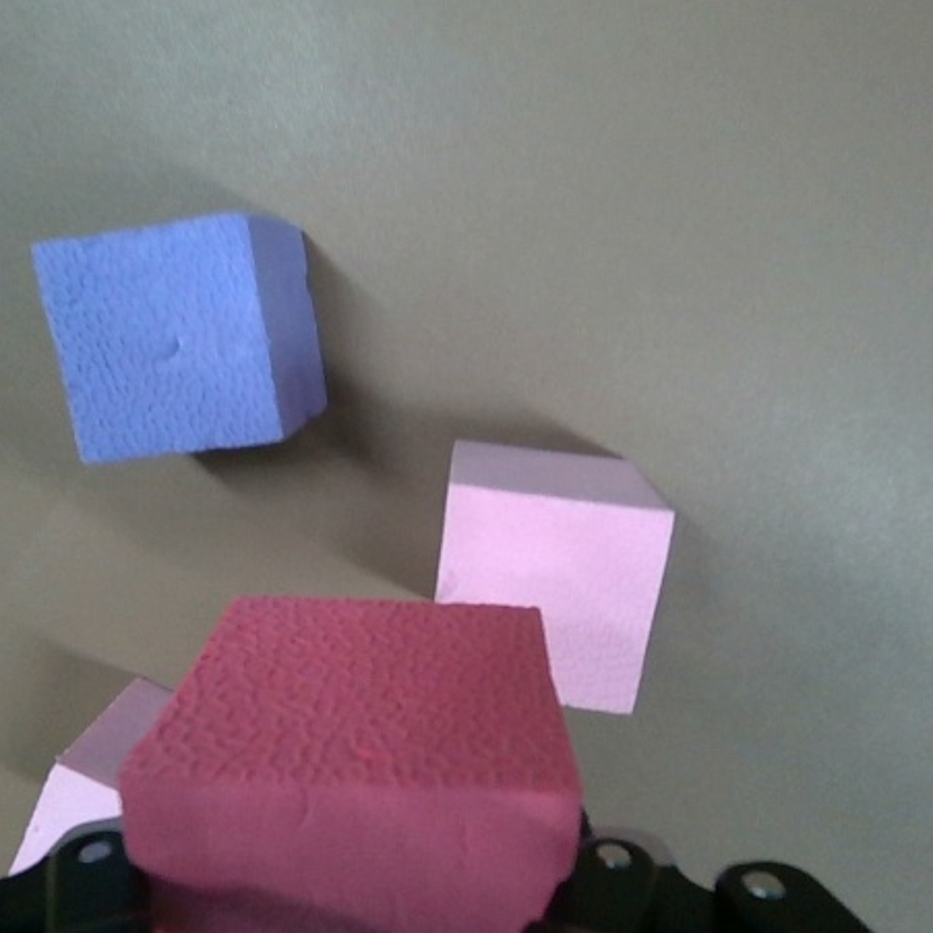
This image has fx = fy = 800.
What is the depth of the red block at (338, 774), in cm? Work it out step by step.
True span ≈ 5.7 cm
Edge pixels: (125, 764), (580, 787)
Span in the image = √((580 − 125)² + (787 − 764)²) = 456 px
Distance = focal length × true span / span in the image = 800 × 5.7 / 456 = 10.0 cm
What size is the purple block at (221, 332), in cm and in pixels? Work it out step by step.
True span ≈ 7.5 cm
Edge pixels: (59, 357), (313, 318)
Span in the image = √((313 − 59)² + (357 − 318)²) = 257 px
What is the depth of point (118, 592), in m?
0.294
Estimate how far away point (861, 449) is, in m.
0.262
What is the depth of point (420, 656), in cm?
13.0
